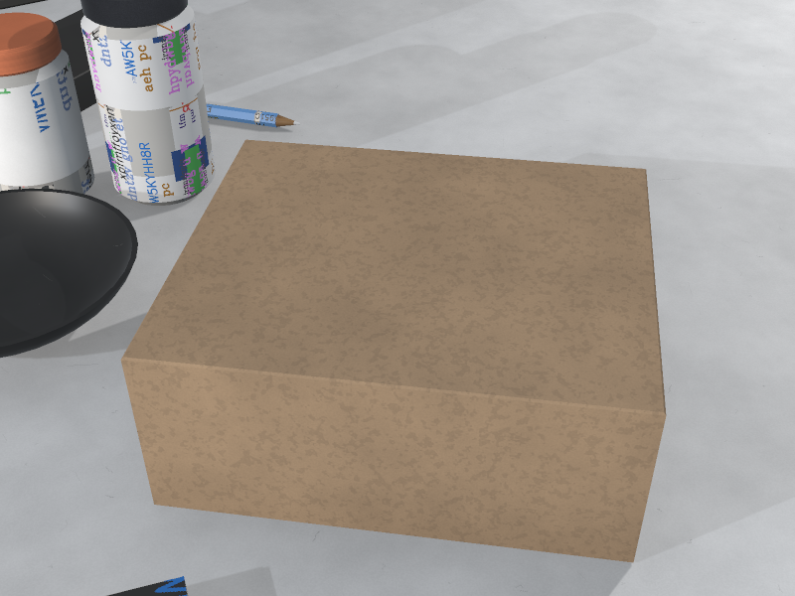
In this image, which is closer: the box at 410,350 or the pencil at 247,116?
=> The box.
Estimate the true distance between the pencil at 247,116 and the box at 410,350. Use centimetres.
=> ~35.8 cm.
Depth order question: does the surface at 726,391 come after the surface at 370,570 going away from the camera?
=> Yes.
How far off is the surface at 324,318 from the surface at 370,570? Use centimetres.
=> ~10.1 cm.
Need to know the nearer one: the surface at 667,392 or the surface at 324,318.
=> The surface at 324,318.
